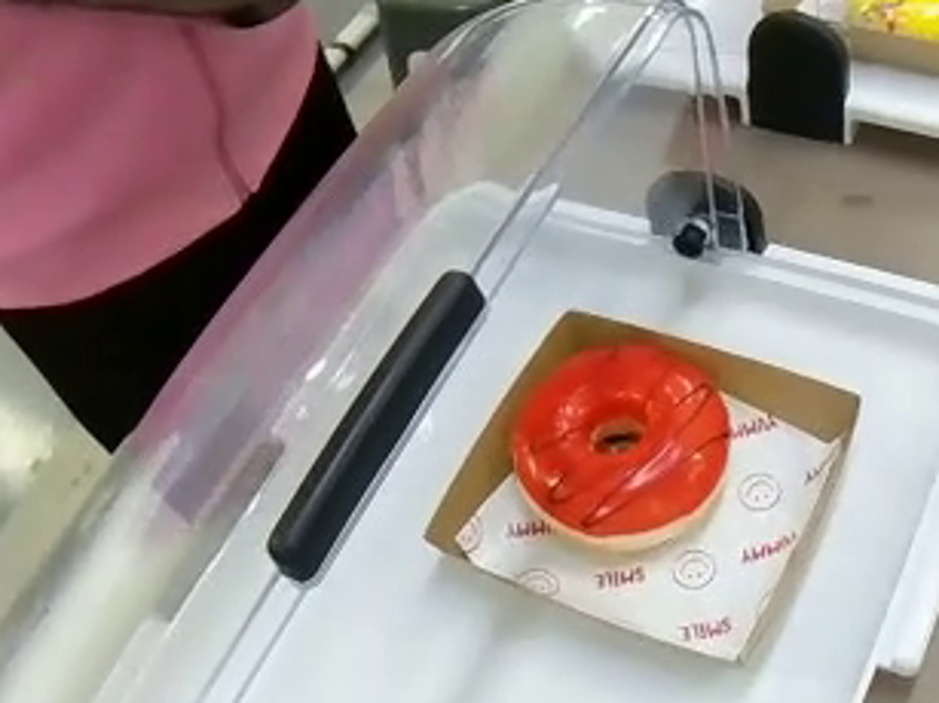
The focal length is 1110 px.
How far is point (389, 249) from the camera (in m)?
0.328
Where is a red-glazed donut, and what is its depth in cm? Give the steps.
Position in the image: (622, 435)
Edge pixels: (550, 519), (699, 370)
Size in pixels = sqrt((699 - 550)^2 + (519 - 370)^2) = 211 px
Real size ≈ 9.0 cm
Distance = focal length * real size / size in pixels = 1110 * 9.0 / 211 = 47.3 cm
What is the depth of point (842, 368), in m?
0.489
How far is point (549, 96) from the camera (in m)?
0.359
